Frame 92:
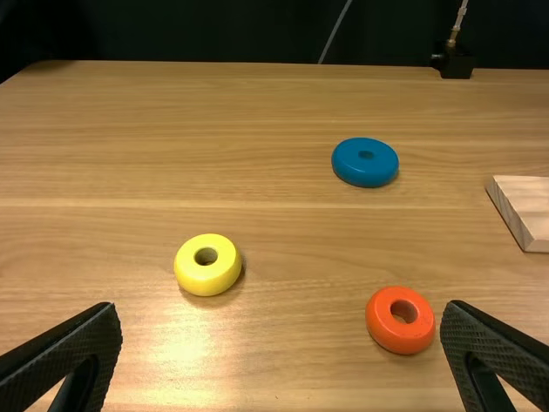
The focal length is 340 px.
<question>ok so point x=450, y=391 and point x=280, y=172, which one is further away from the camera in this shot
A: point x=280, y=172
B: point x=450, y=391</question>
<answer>A</answer>
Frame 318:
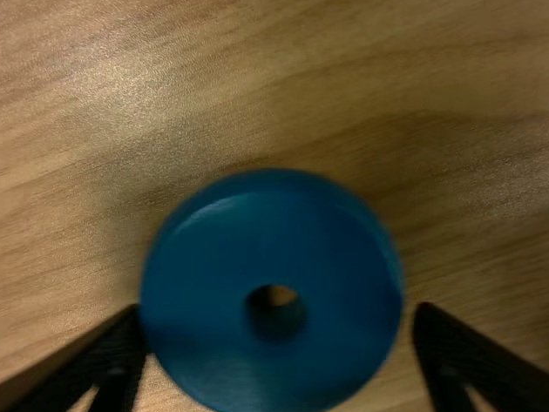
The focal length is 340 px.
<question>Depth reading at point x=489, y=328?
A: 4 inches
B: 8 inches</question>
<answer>A</answer>
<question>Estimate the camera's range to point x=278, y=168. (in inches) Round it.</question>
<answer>4 inches</answer>
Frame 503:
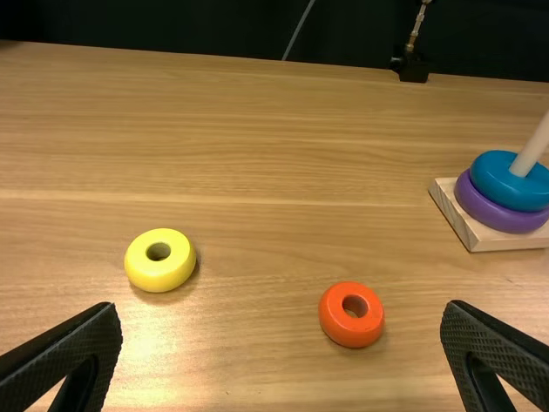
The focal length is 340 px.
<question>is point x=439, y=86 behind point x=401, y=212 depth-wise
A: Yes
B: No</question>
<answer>A</answer>
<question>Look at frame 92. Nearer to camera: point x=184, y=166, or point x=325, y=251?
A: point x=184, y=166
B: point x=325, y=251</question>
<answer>B</answer>
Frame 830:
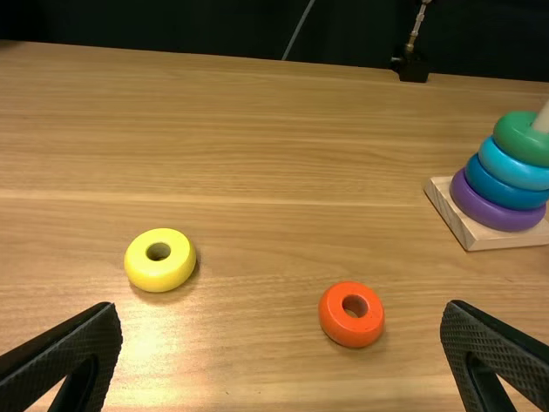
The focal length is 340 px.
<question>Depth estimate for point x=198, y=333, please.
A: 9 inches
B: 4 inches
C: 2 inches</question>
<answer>A</answer>
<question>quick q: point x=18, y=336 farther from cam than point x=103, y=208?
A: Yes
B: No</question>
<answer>B</answer>
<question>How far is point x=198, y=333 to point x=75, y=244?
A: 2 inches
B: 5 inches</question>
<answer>B</answer>
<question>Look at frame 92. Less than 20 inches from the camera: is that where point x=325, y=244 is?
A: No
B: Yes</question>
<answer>B</answer>
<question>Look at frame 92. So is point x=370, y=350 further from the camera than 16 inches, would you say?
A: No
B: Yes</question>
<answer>A</answer>
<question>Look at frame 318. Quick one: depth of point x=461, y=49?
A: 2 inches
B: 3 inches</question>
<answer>B</answer>
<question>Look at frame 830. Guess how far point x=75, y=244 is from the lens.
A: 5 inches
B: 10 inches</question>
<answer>B</answer>
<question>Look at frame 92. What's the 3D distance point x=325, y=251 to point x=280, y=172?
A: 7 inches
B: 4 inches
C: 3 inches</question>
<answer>B</answer>
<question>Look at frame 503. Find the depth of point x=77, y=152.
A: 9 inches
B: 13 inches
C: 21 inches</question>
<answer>B</answer>
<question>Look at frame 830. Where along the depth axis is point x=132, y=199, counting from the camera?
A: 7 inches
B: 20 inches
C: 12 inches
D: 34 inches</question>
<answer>C</answer>
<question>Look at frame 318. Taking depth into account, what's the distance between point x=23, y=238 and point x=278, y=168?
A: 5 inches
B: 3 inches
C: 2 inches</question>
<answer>B</answer>
